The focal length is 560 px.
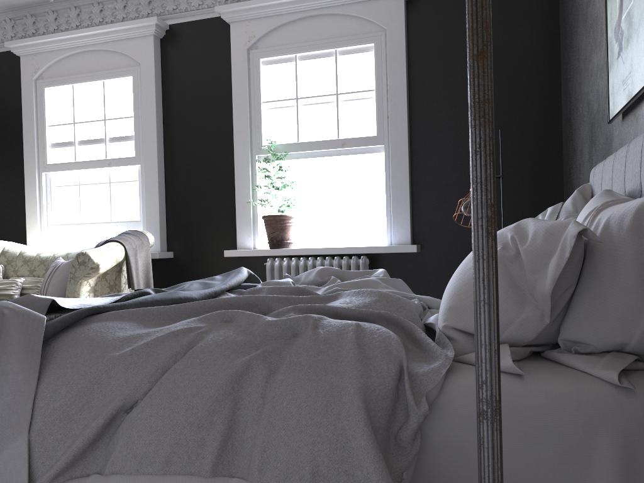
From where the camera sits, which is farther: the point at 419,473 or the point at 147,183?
the point at 147,183

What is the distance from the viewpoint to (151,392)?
1.60m

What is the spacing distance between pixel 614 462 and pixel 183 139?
5695mm

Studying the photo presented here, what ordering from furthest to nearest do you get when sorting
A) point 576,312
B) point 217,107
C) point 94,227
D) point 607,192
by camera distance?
point 94,227 > point 217,107 > point 607,192 > point 576,312

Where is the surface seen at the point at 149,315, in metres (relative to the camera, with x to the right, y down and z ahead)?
(-0.63, 0.23, 2.05)

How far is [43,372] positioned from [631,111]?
2.71m

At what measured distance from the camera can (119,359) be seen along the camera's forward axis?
5.56 feet

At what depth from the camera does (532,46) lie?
16.9ft

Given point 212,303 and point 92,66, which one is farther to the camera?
point 92,66

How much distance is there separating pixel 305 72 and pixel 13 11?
12.7ft

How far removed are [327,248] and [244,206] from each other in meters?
1.06

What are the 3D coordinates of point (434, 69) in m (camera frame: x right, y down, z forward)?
(1.10, -1.78, 5.43)

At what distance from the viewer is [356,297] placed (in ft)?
7.10

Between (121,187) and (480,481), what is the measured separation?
20.7ft

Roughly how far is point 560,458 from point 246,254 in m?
4.61

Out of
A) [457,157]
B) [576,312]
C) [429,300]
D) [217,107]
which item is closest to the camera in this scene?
[576,312]

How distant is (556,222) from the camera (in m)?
1.49

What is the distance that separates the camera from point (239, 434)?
1515 millimetres

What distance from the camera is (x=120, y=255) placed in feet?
15.9

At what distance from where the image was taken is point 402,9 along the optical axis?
17.6ft

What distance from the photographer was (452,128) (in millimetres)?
5386

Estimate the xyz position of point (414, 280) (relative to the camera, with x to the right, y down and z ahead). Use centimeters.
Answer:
(91, 28, 552)

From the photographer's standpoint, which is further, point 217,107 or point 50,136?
point 50,136
